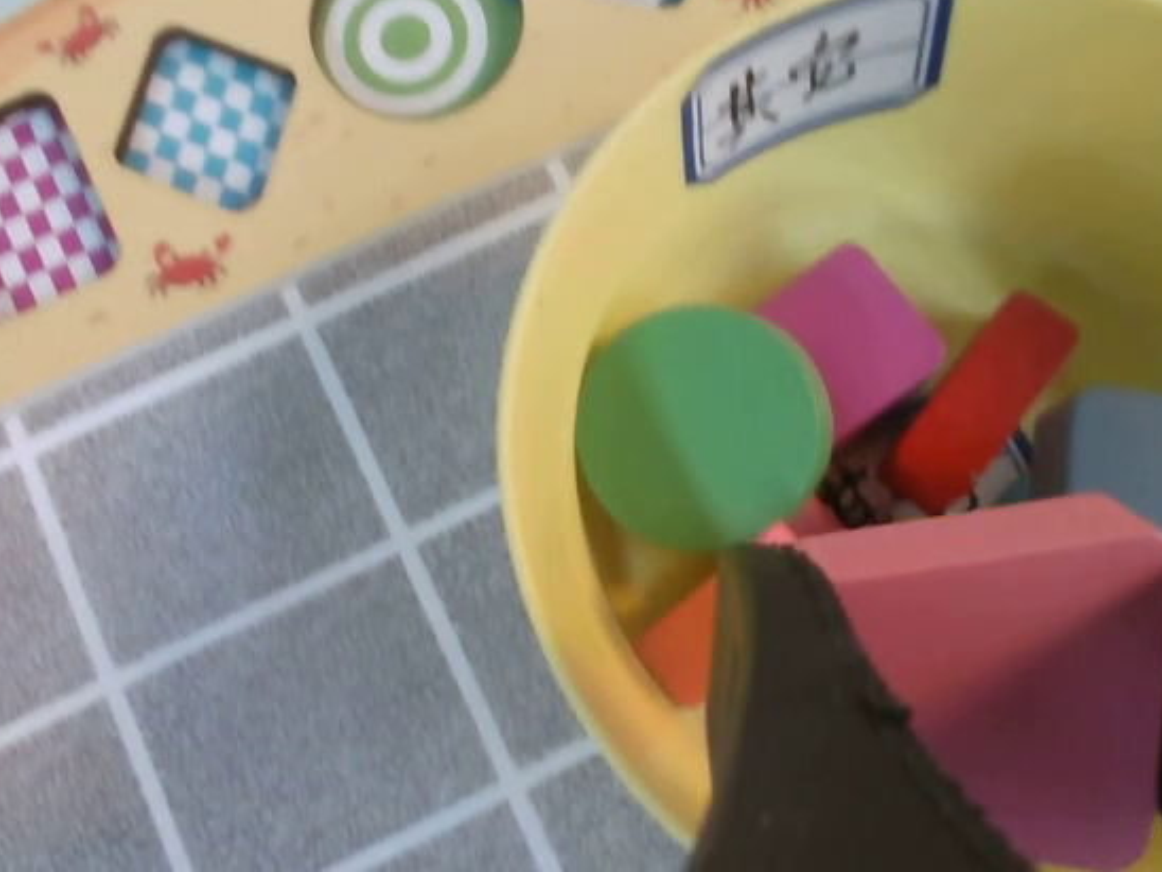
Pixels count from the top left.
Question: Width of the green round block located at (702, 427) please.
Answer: About 0.033 m across.

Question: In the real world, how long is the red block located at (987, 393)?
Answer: Somewhere around 0.032 m.

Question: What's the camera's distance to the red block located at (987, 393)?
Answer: About 0.177 m from the camera.

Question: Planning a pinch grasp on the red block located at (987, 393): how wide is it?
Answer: I'd put it at 0.011 m.

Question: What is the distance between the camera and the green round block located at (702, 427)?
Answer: Maybe 0.167 m.

